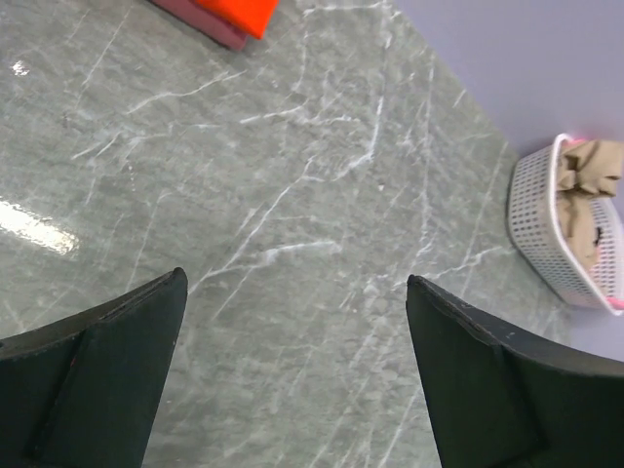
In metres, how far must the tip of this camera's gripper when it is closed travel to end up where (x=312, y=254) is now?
0.245

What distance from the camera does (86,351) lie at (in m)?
0.084

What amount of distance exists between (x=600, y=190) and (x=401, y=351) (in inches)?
19.36

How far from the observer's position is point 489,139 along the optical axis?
2.224ft

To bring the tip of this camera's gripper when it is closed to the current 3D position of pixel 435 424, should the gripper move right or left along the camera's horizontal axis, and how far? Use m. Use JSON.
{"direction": "right", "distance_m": 0.044}

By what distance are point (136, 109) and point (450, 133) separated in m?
0.470

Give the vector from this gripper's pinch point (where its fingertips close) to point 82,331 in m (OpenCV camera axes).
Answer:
(-0.046, 0.004, -0.063)

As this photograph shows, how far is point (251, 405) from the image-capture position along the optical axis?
329 millimetres

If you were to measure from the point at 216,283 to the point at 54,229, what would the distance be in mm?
125

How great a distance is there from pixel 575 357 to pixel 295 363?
31.3 cm

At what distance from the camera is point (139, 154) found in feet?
0.991

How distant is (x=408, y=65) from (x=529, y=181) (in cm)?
29.7

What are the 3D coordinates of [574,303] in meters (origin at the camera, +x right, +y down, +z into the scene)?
(0.524, 0.133, 0.748)

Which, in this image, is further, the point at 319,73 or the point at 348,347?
the point at 319,73

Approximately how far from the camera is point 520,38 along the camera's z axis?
553mm

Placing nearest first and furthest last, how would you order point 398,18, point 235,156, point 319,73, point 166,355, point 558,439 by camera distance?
1. point 558,439
2. point 166,355
3. point 235,156
4. point 319,73
5. point 398,18

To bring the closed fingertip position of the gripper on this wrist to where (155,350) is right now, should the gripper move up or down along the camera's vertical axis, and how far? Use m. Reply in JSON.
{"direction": "down", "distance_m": 0.019}

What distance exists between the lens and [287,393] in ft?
1.155

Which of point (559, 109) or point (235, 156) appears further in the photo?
point (559, 109)

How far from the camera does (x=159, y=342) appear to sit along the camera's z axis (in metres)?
0.124

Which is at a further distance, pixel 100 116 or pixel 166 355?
pixel 100 116

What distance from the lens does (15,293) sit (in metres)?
0.241

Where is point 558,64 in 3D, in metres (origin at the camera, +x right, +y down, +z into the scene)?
(0.376, -0.260, 0.572)

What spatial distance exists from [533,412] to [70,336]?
9.3 centimetres

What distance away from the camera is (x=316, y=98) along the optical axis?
0.431 m

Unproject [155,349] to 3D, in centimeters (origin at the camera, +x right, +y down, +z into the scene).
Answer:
(-5.0, 3.6, 12.1)

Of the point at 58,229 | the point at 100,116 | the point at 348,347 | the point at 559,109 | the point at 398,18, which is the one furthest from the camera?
the point at 559,109
